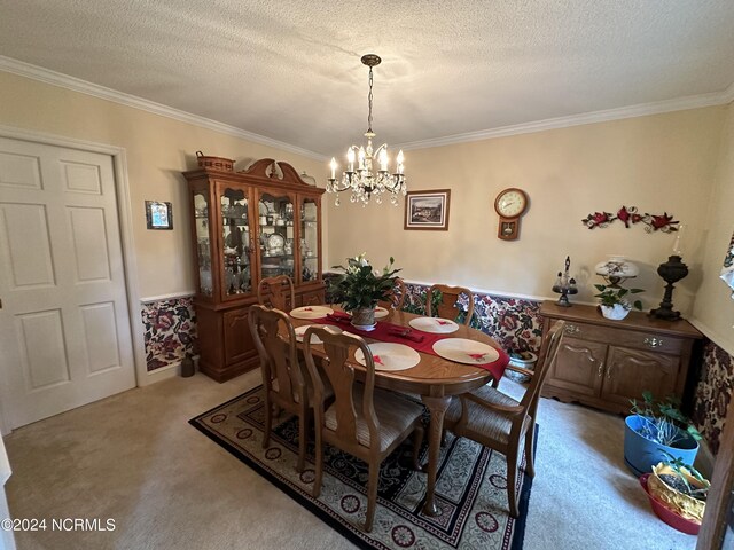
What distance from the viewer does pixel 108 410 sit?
2365mm

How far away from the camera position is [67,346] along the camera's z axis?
233 cm

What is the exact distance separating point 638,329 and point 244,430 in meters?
3.00

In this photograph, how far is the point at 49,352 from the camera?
226 cm

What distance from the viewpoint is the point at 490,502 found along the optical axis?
1634 mm

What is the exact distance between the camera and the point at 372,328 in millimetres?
2125

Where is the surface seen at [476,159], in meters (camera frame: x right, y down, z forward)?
(1.18, -1.24, 3.19)

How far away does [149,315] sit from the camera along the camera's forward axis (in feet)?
8.90

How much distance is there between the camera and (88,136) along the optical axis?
2266mm

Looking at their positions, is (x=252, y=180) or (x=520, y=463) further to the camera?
(x=252, y=180)

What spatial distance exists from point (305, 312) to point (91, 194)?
1921 mm

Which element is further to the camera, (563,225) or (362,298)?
(563,225)

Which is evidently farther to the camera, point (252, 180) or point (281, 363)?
point (252, 180)

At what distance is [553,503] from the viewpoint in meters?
1.64

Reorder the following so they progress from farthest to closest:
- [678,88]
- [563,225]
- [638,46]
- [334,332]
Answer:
[563,225]
[678,88]
[638,46]
[334,332]

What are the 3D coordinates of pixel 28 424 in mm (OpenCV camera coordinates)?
(-2479, 1095, 2172)

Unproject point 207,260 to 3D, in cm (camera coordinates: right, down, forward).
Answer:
(-155, -14, 288)

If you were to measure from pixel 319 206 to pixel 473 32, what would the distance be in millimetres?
2573

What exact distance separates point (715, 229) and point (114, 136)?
463 cm

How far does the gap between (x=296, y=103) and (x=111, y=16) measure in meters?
1.23

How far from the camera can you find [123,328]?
2.60 m

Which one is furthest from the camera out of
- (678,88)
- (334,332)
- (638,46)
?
(678,88)

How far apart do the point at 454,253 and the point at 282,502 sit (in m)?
2.76
